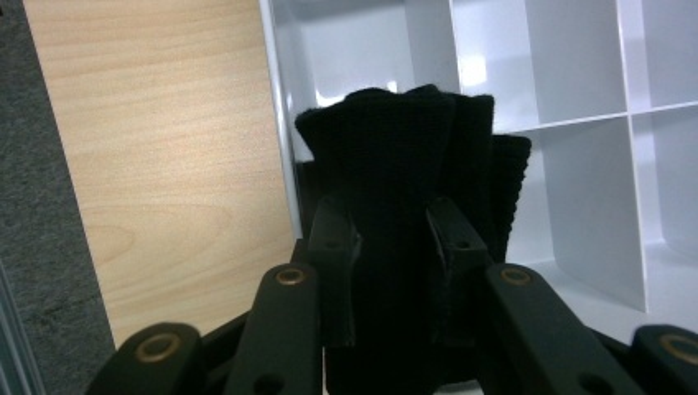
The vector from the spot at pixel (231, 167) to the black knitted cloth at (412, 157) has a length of 0.114 m.
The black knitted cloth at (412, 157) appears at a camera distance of 0.086 m.
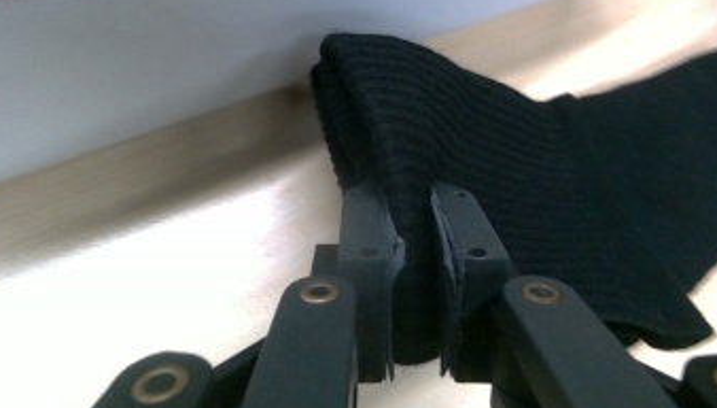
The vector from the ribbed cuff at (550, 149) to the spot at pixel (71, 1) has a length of 0.153 m.
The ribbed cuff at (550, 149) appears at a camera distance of 0.169 m.
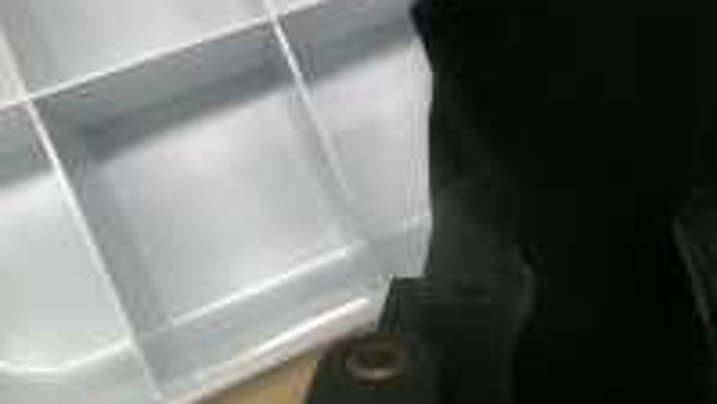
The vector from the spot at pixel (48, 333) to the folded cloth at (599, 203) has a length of 0.210 m.
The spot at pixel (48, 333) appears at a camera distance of 0.255 m.
